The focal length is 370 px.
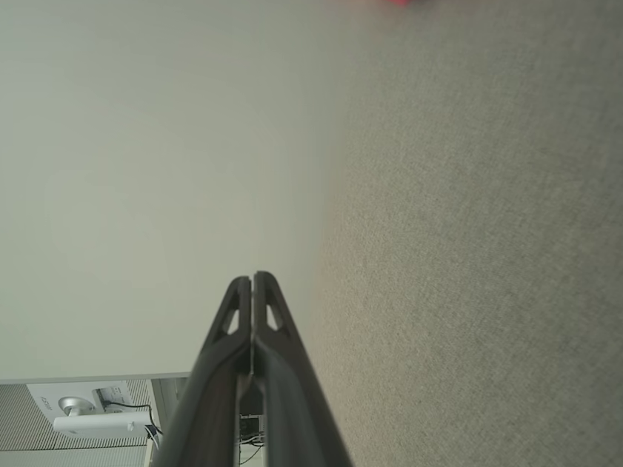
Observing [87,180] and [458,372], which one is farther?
[87,180]

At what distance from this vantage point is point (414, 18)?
256 millimetres

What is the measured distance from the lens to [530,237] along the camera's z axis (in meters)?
0.165

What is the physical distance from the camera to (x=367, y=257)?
327mm

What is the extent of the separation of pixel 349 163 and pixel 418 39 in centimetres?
14.6

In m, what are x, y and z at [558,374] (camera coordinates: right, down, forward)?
(0.095, 0.055, 0.153)

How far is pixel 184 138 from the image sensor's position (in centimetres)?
63.0

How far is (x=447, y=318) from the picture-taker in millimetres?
214

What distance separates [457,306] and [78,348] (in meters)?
0.961

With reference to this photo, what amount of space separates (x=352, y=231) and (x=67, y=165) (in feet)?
1.826

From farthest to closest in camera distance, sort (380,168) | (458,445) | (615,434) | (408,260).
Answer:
1. (380,168)
2. (408,260)
3. (458,445)
4. (615,434)

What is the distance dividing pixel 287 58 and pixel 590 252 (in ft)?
1.867

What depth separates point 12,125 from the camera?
0.561 m

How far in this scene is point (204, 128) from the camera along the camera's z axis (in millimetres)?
630

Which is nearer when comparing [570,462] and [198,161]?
[570,462]

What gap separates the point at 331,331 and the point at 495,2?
34.2cm

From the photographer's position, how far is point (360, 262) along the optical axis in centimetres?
34.6

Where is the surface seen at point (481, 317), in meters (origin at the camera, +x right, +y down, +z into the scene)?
(0.081, 0.041, 0.189)

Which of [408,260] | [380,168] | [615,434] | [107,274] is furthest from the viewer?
[107,274]

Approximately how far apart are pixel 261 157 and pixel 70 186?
0.365 m

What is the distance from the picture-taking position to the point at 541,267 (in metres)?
0.160

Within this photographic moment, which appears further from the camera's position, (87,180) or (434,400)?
(87,180)

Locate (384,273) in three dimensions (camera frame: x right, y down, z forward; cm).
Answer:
(5.5, 3.1, 29.1)
